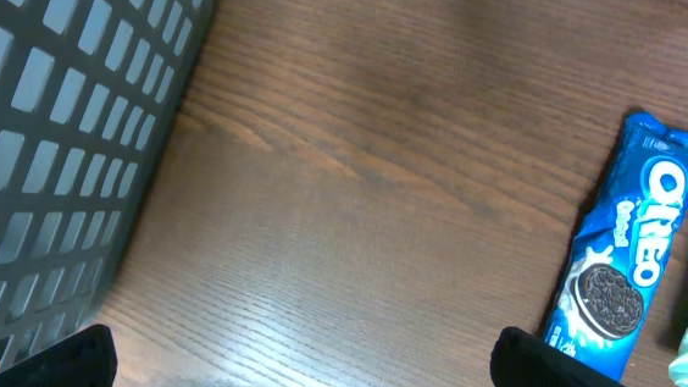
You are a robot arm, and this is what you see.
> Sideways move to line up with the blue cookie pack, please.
21.2 cm right
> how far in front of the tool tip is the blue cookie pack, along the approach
15.2 cm
